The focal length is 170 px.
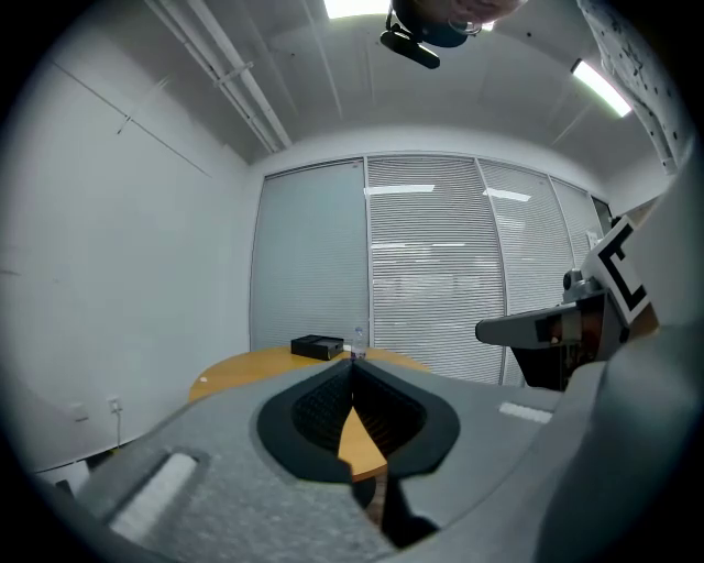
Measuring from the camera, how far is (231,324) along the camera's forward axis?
1.33m

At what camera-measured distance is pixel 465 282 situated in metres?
1.16

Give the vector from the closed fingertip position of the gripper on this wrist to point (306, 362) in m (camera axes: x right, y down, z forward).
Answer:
(-0.243, 0.391, 0.693)

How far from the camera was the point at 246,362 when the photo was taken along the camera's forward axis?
724mm

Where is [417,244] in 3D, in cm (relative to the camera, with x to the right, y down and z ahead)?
(53.0, -27.0, 125.4)

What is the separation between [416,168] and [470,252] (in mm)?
915

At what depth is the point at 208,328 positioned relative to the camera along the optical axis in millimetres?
1117

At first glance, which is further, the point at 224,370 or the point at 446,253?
the point at 446,253

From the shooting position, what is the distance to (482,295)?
1119 mm

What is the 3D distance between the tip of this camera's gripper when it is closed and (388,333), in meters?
1.19

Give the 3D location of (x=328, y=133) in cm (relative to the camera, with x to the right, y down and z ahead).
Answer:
(-26.2, -168.7, 155.3)

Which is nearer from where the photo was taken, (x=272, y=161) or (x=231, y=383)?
(x=231, y=383)

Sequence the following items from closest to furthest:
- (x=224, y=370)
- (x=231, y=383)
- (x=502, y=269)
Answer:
(x=231, y=383) < (x=224, y=370) < (x=502, y=269)

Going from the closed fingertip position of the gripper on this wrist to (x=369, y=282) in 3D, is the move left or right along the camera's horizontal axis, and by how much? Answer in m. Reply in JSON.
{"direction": "right", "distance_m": 0.131}

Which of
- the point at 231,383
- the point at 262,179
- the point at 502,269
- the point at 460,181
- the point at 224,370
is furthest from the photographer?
the point at 262,179

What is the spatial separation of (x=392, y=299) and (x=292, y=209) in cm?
122.9

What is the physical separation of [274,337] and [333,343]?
668mm

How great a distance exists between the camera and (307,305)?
1.32 metres

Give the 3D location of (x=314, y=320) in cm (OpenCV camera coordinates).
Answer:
(-29.8, 34.2, 129.8)

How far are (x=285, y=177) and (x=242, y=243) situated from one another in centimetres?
83.5

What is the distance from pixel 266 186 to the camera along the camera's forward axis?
157.8cm

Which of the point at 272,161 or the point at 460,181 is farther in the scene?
the point at 272,161

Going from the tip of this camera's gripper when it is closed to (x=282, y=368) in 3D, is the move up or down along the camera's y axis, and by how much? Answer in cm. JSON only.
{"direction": "down", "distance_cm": 37.5}

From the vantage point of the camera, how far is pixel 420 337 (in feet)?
3.81

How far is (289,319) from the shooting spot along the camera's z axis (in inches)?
52.35

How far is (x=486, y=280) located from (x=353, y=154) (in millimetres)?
1689

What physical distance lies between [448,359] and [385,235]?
1099mm
